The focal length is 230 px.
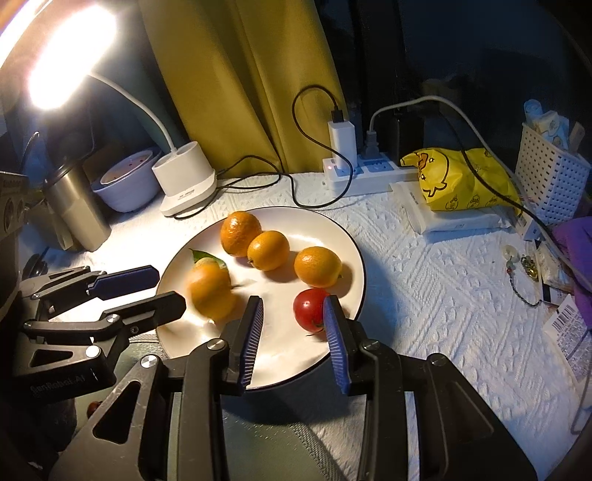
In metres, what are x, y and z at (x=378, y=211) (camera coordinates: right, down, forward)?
(0.096, -0.035, 0.245)

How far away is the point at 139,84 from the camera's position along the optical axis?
0.740ft

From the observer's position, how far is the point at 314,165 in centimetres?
33.6

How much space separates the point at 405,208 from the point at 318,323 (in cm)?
16.0

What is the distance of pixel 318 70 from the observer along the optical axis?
21.6cm

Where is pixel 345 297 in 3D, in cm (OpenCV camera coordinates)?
(3.7, 4.0, 15.9)

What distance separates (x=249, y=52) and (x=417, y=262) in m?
0.32

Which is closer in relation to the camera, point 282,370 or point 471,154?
point 282,370

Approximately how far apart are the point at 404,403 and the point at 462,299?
0.481ft

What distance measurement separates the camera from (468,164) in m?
0.15

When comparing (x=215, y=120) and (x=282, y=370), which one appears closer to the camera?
(x=282, y=370)

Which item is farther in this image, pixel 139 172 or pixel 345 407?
pixel 139 172

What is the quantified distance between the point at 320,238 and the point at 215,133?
0.25 meters

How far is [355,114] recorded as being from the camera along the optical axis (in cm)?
29.4

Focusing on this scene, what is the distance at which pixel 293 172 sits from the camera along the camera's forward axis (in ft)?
1.16

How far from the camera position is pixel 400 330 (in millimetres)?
146

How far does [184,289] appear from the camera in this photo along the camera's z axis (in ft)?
0.64

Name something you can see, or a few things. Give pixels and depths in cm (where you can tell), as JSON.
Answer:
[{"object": "red tomato", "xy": [310, 309], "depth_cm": 14.2}, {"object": "large orange", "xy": [211, 294], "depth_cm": 15.1}, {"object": "steel cup", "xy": [75, 211]}, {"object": "yellow bag", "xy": [462, 177], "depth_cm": 16.7}, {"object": "white basket", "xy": [551, 170]}, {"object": "white plate", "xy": [330, 225], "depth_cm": 20.1}]
